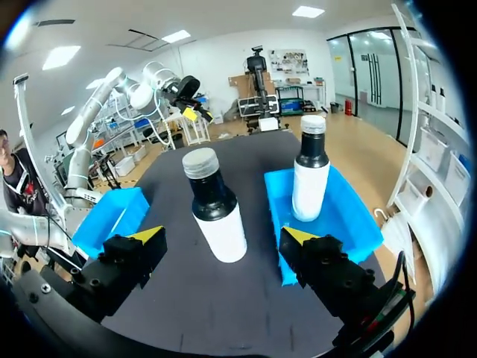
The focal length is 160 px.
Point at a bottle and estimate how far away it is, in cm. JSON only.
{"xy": [216, 210], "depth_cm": 18.7}
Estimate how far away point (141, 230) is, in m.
0.344
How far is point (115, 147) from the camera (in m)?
4.203
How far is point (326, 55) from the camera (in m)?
2.945
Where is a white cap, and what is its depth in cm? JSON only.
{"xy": [201, 162], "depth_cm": 16.2}
